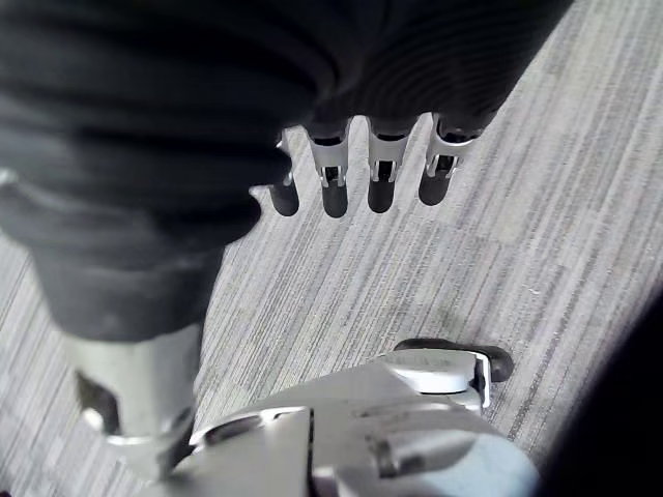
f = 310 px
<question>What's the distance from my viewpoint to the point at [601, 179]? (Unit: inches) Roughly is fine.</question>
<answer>21 in</answer>
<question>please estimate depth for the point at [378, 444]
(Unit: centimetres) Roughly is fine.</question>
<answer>13 cm</answer>
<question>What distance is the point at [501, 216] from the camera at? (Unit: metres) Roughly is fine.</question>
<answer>0.57 m</answer>
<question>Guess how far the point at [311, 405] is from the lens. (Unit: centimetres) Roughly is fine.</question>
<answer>18 cm</answer>
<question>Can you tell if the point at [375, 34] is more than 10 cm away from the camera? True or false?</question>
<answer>false</answer>
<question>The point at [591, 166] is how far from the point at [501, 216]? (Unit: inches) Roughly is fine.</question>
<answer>7 in</answer>
